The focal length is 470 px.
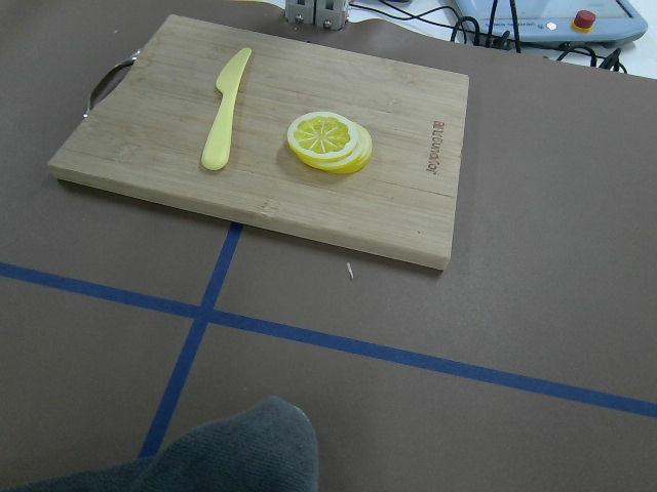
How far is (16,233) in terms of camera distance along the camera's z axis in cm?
35.9

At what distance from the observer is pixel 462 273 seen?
0.37 metres

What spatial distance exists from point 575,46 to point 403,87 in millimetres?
428

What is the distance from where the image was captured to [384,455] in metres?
0.29

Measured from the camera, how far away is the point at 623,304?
1.182 ft

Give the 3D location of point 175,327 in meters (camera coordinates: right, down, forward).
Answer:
(-0.106, 0.057, 0.324)

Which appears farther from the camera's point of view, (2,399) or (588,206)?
(588,206)

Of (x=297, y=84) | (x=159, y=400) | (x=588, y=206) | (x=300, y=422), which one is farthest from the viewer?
(x=297, y=84)

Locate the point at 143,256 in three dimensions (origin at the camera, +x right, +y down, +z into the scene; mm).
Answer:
(-139, 9, 355)

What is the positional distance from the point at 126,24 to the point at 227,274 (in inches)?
13.80

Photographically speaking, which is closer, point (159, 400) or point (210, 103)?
point (159, 400)

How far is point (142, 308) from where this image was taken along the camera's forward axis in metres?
0.33

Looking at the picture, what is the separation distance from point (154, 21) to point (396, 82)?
284 millimetres

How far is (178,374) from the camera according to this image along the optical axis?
1.005ft

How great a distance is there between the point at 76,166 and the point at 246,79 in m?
0.17

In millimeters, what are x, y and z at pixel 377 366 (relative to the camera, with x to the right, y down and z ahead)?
(32, 82, 319)

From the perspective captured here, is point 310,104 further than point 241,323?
Yes

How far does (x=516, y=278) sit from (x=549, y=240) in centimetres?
5.3

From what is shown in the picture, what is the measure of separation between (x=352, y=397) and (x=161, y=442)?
0.390ft

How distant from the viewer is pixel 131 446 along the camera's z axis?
281mm

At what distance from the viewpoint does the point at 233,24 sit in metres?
0.53

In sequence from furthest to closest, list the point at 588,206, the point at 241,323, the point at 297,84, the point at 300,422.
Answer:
the point at 297,84 > the point at 588,206 > the point at 241,323 > the point at 300,422

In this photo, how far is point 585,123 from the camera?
1.578 ft
